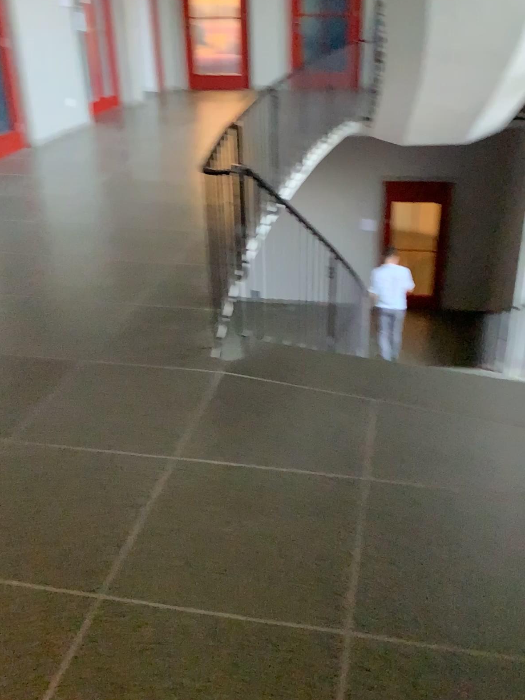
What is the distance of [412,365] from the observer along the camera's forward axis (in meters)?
3.37

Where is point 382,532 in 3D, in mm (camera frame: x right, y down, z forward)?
(385, 584, 2309)

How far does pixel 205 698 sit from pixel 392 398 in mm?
1583

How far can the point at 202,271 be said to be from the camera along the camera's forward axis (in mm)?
4357

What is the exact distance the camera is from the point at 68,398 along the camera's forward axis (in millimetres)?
3094

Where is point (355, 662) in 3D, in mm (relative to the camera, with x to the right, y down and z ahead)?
(241, 808, 1877)

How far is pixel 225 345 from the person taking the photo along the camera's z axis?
3541 mm

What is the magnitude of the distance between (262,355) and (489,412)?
1.07m

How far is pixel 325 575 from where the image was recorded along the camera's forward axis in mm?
2151

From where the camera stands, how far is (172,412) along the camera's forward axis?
2993 mm

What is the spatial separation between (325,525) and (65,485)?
3.08 feet

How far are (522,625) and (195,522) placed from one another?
103cm

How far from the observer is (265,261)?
15.1ft

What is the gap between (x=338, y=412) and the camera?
9.76 feet

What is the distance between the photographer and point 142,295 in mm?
4098

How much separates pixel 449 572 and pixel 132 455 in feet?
4.02

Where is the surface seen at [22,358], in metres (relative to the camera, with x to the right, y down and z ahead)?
(-1.16, 0.04, 3.43)

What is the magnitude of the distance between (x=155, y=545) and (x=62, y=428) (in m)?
0.82

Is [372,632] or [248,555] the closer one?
[372,632]
